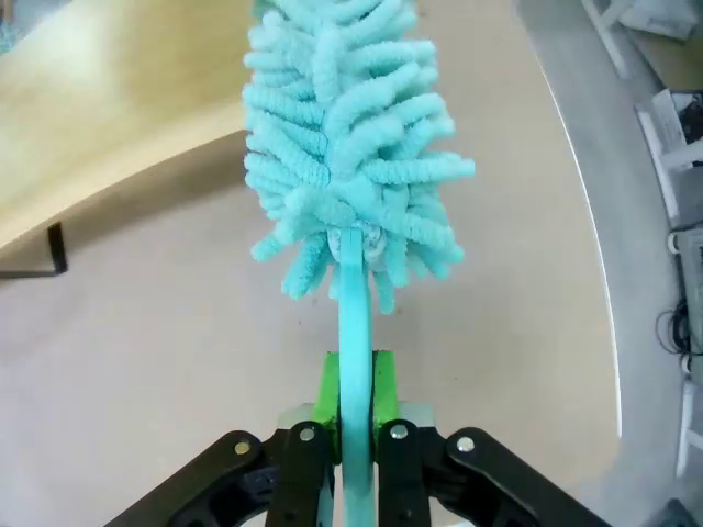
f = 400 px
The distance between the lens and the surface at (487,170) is 36.2cm.
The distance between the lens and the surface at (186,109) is 21.7cm.
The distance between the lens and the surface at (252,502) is 9.3cm.
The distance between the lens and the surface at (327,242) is 12.9cm.
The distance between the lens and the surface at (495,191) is 36.2cm.
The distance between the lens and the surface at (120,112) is 22.1cm.
